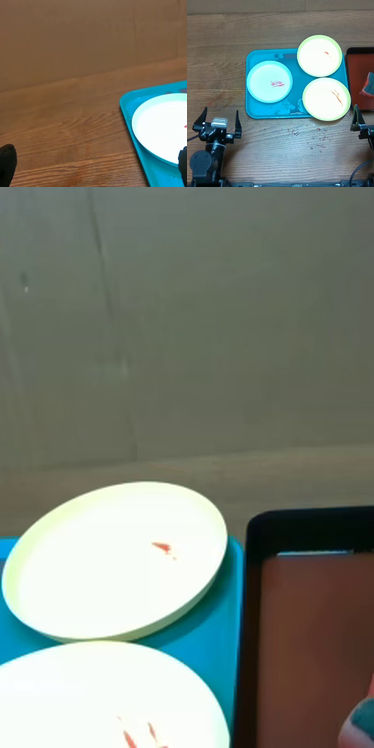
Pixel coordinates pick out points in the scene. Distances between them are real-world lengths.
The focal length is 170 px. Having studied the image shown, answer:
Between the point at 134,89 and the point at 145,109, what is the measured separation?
121mm

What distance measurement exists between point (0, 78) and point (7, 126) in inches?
10.27

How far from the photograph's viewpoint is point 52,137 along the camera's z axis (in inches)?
14.19

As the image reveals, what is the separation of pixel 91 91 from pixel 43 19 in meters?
0.273

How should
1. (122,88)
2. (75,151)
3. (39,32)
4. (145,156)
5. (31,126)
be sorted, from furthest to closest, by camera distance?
(39,32) > (122,88) > (31,126) > (75,151) > (145,156)

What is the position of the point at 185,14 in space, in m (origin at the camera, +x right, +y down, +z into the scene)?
(0.300, -0.258, 0.539)

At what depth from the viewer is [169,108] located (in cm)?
35.3

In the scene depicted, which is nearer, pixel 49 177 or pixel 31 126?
pixel 49 177

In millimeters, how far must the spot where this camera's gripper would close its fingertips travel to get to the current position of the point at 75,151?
235

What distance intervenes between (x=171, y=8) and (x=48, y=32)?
401 millimetres

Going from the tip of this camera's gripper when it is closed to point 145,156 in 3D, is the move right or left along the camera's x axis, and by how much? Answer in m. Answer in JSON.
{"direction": "right", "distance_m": 0.084}

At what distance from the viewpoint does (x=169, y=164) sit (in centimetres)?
25.1

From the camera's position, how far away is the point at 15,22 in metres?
0.531

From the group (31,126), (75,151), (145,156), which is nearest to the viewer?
(145,156)

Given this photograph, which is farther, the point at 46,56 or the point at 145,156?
the point at 46,56

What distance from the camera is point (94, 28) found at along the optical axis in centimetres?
54.8

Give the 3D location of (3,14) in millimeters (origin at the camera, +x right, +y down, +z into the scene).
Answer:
(-273, -242, 520)

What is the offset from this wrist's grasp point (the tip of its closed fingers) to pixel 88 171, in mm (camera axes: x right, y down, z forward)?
(-11, 93, 179)

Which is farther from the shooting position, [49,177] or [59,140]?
[59,140]

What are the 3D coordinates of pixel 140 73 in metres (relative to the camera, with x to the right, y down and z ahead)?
(0.151, -0.062, 0.539)

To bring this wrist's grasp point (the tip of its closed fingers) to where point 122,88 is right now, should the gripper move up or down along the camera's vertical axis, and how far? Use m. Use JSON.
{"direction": "up", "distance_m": 0.048}

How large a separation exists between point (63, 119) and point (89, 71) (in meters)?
0.259

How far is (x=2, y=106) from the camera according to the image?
53.3cm

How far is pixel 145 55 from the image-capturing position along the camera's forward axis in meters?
0.597

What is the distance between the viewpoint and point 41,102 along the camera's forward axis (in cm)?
50.6

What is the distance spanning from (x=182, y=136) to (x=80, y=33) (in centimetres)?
43.0

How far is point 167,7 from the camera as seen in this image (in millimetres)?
527
